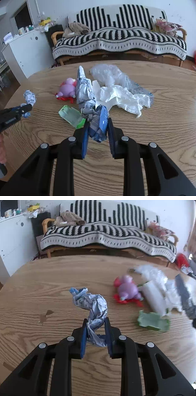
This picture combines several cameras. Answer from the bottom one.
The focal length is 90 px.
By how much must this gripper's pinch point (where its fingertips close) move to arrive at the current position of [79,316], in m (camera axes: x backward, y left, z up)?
(-0.061, 0.034, -0.005)

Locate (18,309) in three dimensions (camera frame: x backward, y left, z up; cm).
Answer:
(-18.5, 22.1, -3.2)

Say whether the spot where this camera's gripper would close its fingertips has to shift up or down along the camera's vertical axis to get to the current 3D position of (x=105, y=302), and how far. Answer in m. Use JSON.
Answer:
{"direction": "up", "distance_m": 0.028}

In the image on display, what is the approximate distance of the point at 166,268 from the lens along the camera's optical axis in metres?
0.368

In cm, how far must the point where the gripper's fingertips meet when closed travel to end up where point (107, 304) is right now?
9.2

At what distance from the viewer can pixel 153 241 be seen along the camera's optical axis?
0.738 m

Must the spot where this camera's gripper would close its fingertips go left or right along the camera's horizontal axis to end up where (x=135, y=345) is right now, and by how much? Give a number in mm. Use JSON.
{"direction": "right", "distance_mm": 35}

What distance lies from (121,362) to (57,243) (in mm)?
1023

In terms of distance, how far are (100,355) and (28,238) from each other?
1.607 meters

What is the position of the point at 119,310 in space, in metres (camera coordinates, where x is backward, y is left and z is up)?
(-0.206, -0.049, -0.028)

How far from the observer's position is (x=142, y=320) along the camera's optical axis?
17.3 cm

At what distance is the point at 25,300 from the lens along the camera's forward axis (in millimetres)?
205

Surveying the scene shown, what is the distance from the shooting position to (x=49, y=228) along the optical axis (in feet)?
2.420

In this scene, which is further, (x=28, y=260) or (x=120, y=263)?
(x=28, y=260)

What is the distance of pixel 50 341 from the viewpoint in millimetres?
150

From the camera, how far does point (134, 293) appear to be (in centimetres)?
20.3

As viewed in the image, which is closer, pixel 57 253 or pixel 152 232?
pixel 152 232

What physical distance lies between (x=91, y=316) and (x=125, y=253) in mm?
1575

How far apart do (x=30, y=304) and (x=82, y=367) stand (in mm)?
196

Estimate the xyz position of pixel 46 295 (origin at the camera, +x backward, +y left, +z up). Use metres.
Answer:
(-0.220, 0.138, 0.006)

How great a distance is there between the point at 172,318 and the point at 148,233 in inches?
55.13

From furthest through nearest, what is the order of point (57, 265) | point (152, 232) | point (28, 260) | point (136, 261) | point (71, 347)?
point (28, 260) → point (152, 232) → point (136, 261) → point (57, 265) → point (71, 347)

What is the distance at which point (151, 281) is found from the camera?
21.2 cm

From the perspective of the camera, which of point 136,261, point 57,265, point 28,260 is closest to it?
point 57,265

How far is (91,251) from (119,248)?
630 millimetres

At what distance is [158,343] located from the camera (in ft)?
0.506
